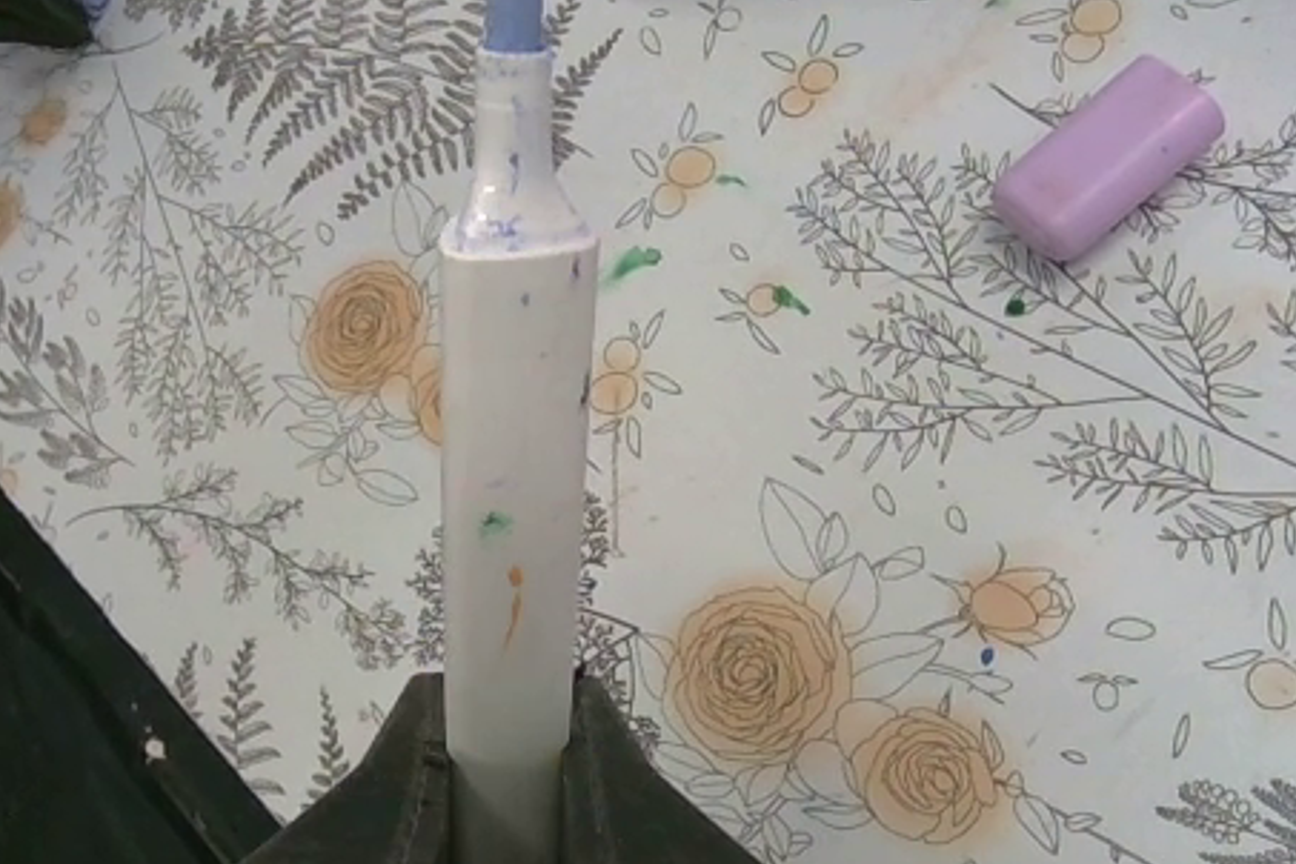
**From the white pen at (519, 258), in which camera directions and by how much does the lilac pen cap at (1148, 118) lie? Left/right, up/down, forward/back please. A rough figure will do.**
Right: 12 cm, up: 6 cm, forward: 13 cm

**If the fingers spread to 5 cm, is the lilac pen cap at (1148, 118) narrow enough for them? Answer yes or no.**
Yes

